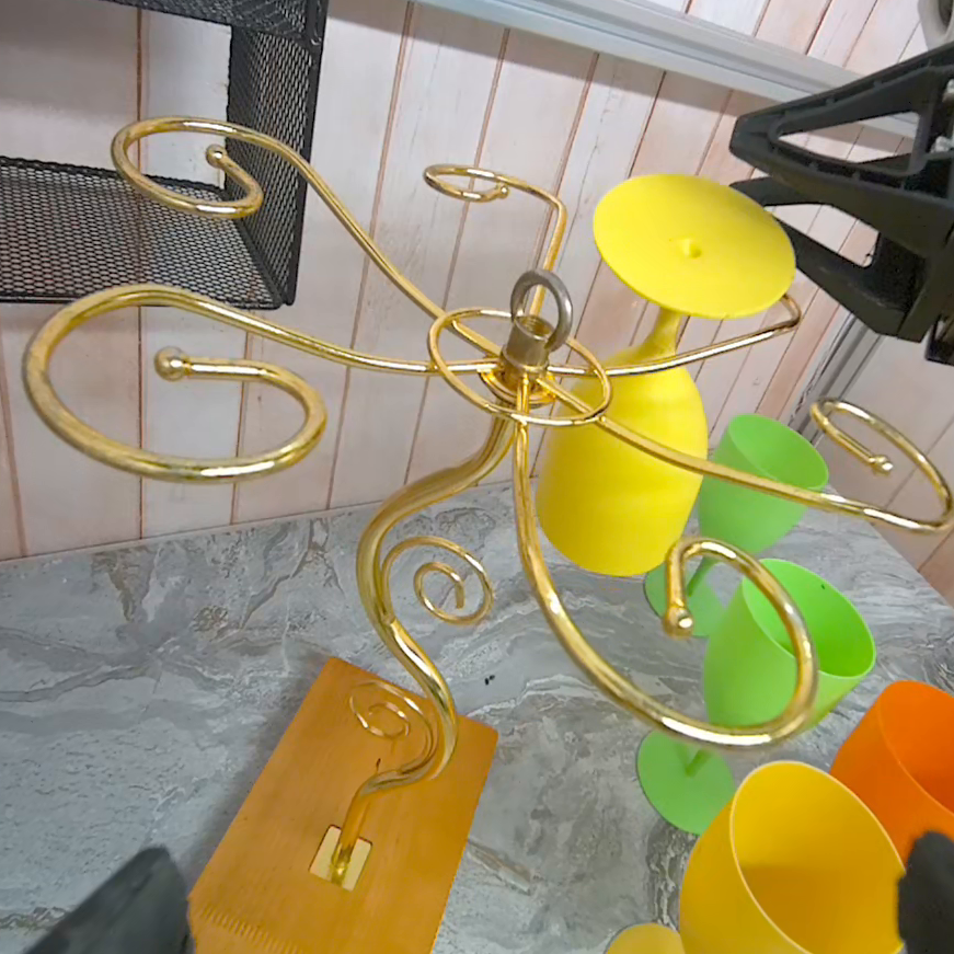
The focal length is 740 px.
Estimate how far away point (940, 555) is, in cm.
83.8
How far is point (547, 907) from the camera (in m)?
0.418
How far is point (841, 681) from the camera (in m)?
0.391
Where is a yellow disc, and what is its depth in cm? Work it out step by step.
Pixel: (689, 240)
Endpoints: (595, 209), (791, 282)
Span in the image = √((791 − 595)² + (282 − 209)²) = 209 px
Physical span ≈ 6.5 cm
Distance = focal length × physical span ÷ span in the image = 740 × 6.5 ÷ 209 = 23.0 cm
